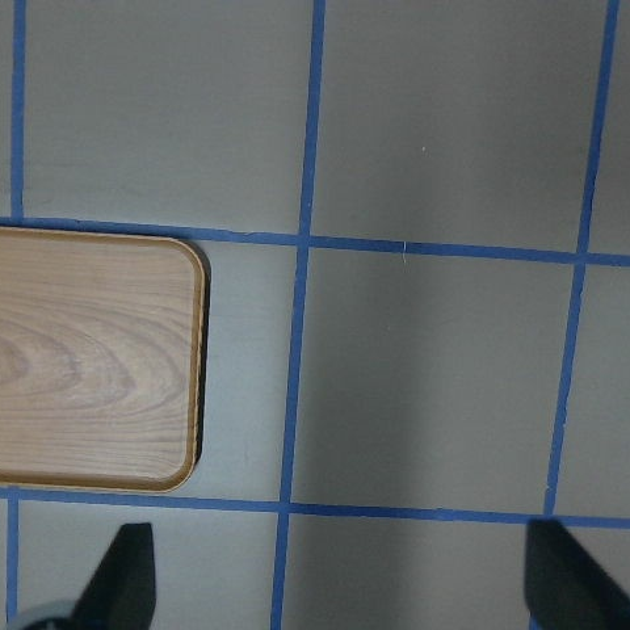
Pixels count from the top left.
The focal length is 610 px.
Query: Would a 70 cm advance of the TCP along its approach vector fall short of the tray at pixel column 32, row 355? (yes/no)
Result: No
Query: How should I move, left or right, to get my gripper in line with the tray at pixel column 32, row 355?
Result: Pretty sure it's left.
